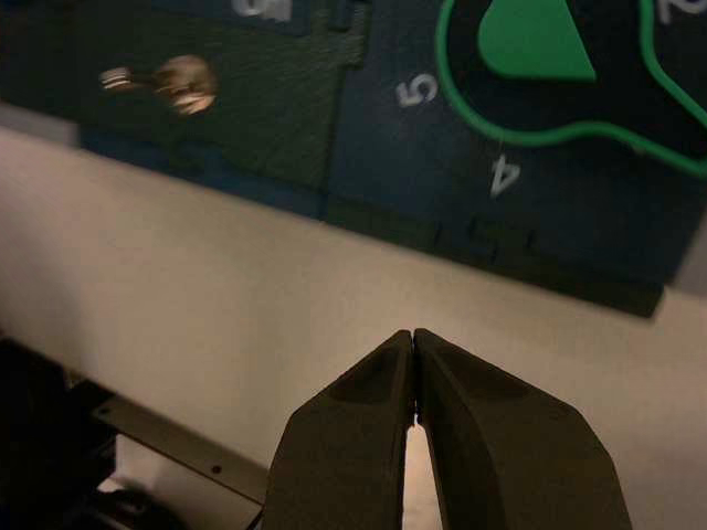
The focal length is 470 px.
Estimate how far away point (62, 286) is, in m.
0.329
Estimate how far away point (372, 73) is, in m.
0.129
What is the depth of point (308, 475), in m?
0.070
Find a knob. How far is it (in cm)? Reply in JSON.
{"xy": [536, 39], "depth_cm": 11.4}
